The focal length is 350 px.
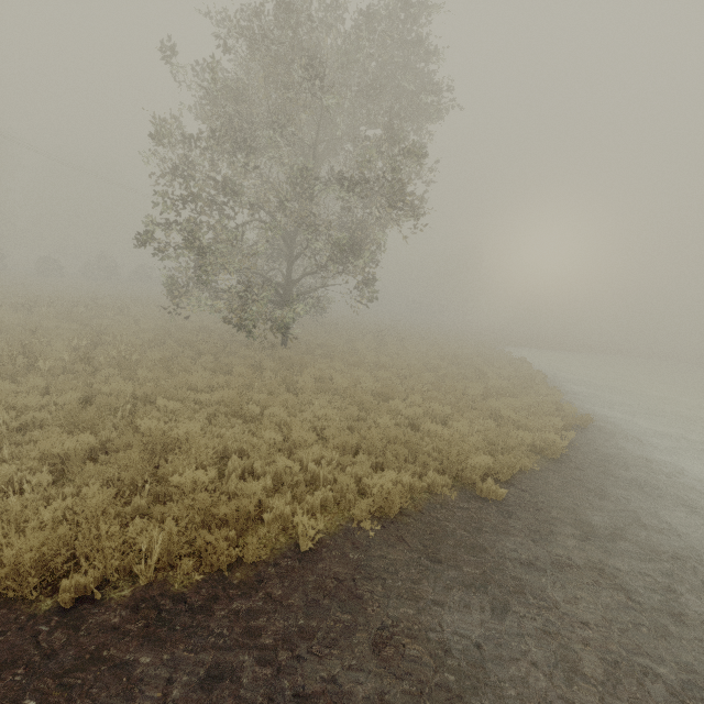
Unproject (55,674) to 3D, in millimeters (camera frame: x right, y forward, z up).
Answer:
(-2757, 3273, -3002)

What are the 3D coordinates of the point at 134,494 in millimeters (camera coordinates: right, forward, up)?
(-3609, 5848, -2366)

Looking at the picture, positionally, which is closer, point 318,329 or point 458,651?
point 458,651

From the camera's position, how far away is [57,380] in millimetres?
9492

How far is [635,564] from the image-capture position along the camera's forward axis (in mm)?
6047

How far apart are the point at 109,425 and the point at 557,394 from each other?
16.9 m

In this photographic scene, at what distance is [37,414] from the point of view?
23.5 feet

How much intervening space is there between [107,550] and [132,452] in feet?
7.36

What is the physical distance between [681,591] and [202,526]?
24.8ft

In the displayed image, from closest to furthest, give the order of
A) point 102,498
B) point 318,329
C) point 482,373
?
point 102,498 < point 482,373 < point 318,329

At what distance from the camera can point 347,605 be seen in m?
4.43

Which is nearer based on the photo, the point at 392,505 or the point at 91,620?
the point at 91,620

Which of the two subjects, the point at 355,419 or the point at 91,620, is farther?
the point at 355,419

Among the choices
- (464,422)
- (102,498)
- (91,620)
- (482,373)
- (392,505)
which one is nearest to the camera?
(91,620)

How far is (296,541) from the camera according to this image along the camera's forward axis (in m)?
5.35

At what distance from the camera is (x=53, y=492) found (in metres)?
5.25

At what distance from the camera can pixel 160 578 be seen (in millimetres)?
4398

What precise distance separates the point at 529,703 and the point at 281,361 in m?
12.2

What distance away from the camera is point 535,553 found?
5922 mm

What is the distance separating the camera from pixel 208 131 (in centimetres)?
1310
